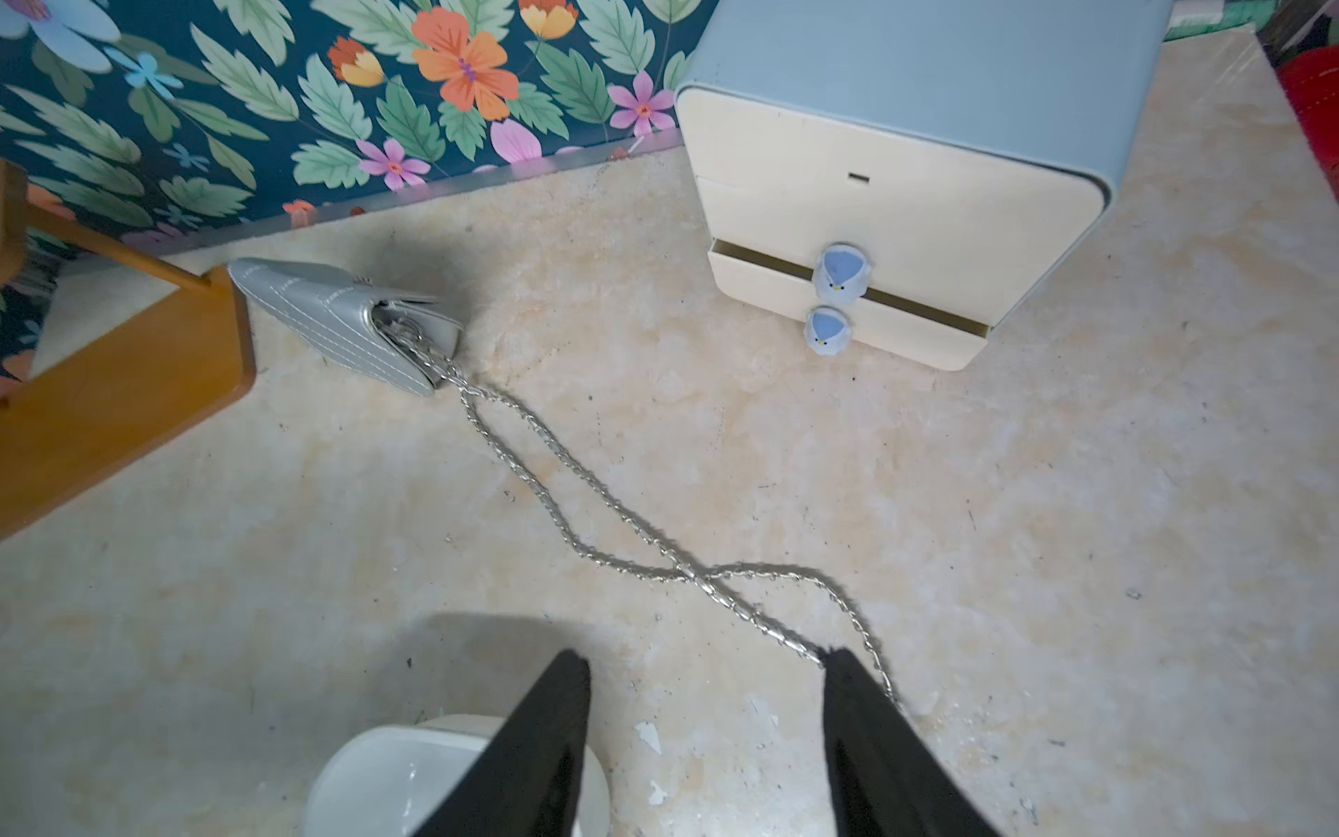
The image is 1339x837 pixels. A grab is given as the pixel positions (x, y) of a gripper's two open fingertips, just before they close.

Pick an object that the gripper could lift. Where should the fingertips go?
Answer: [[324, 365], [370, 257]]

